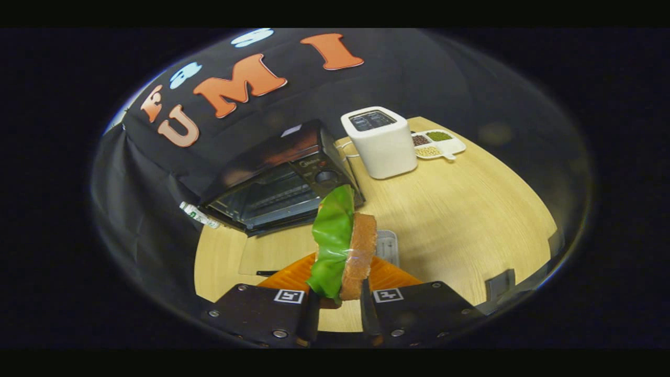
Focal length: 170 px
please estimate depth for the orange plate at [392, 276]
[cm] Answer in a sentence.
It's 9.2 centimeters away.

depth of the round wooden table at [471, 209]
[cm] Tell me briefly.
Looks like 25.1 centimeters.

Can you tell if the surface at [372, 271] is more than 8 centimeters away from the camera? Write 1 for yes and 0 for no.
1

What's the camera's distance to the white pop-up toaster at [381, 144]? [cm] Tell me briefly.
About 30.3 centimeters.

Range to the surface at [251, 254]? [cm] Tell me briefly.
Close to 41.7 centimeters.

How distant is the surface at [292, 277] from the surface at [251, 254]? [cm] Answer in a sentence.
It comes to 41.5 centimeters.

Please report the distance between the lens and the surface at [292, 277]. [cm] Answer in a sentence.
That's 9.3 centimeters.

